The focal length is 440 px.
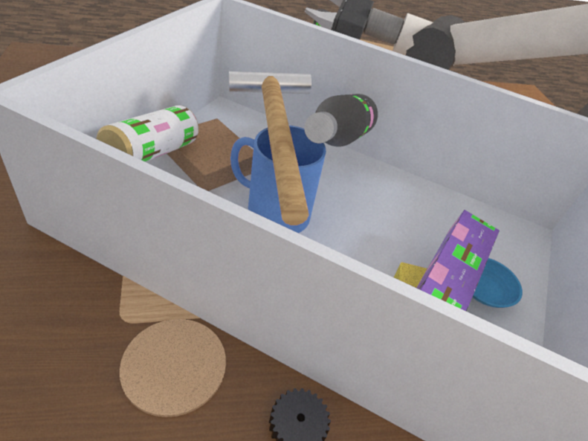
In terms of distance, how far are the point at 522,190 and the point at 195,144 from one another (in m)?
0.47

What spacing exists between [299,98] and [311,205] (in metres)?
0.24

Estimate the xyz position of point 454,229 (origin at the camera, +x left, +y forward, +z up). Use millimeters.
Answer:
(-181, 501, -10)

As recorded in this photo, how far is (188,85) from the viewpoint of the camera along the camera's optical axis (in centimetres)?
68.5

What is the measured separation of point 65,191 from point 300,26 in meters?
0.40

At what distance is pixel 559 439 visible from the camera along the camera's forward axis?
326 mm

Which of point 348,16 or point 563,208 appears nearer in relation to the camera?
point 563,208

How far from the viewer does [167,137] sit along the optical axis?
21.40 inches

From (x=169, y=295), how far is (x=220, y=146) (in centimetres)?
24.3

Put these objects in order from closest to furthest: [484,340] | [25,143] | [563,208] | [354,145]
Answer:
[484,340] < [25,143] < [563,208] < [354,145]

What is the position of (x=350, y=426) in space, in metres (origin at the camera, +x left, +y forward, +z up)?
(-0.052, 0.411, -0.190)

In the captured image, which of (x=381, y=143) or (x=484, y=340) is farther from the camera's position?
(x=381, y=143)

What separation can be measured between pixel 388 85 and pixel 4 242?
528mm

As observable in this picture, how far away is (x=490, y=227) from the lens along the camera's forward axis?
0.52m

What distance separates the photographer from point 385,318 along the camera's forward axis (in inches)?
13.18

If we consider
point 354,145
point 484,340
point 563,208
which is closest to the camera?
point 484,340

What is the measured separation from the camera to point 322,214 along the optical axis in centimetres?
60.6

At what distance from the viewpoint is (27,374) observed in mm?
403

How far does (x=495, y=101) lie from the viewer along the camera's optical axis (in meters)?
0.58

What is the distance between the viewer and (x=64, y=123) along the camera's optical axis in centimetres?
49.9

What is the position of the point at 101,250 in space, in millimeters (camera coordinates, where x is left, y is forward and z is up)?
(208, 481, -33)

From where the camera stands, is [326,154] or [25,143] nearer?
[25,143]

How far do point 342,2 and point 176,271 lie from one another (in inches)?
22.00
